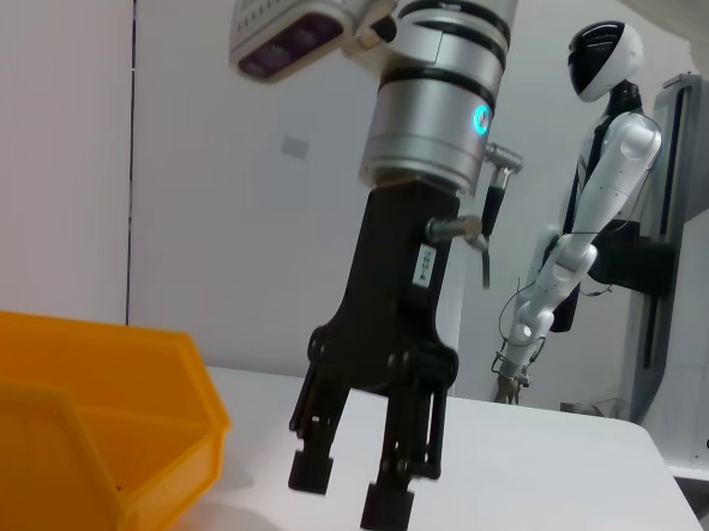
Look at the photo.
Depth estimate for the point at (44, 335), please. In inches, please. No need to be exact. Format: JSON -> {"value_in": 20}
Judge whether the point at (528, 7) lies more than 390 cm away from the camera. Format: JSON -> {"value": false}
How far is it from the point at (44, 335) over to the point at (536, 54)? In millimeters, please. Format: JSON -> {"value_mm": 2046}
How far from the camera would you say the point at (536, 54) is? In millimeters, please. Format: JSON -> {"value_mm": 2274}
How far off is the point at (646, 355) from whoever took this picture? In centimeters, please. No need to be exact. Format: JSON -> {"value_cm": 188}
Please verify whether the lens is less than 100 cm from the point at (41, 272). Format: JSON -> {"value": true}
